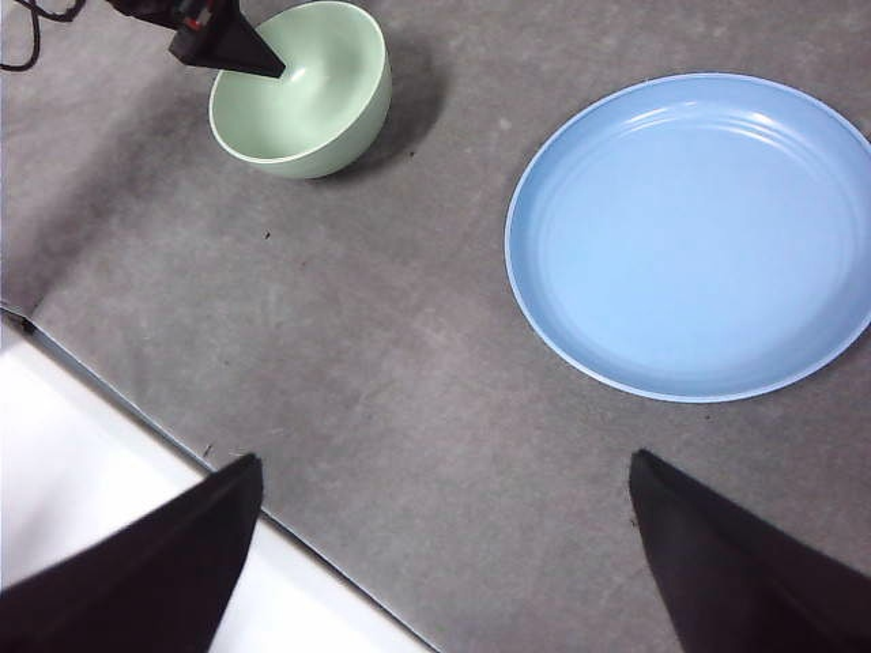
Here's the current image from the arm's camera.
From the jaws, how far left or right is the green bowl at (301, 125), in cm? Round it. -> The off-center distance of the green bowl at (301, 125) from the gripper centerline is 11 cm left.
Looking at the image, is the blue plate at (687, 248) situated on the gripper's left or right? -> Horizontally, the blue plate at (687, 248) is offset from the gripper to the right.
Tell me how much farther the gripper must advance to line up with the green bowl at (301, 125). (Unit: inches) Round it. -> The axial distance from the jaws to the green bowl at (301, 125) is 16 in.
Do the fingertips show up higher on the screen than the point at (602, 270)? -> No.
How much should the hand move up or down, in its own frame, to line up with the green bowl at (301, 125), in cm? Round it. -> The up/down offset of the green bowl at (301, 125) from the tool axis, in the gripper's own frame, is 4 cm up.
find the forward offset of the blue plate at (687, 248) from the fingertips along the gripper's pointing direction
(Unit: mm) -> The approach depth from the fingertips to the blue plate at (687, 248) is about 243 mm.
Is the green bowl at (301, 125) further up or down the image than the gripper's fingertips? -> The green bowl at (301, 125) is further up in the image.
